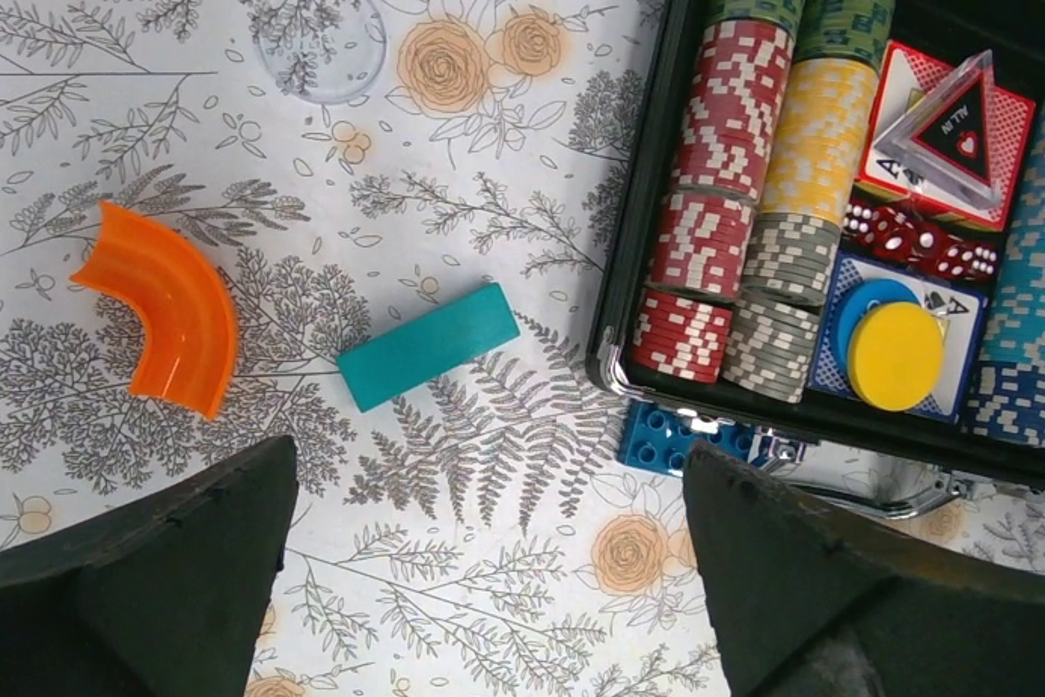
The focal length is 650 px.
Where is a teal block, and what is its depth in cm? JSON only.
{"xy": [460, 331], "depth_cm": 27.2}
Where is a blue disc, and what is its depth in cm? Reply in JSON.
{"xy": [878, 293], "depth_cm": 29.4}
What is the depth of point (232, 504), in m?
0.113
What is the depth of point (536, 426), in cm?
29.7
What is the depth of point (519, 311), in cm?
29.1
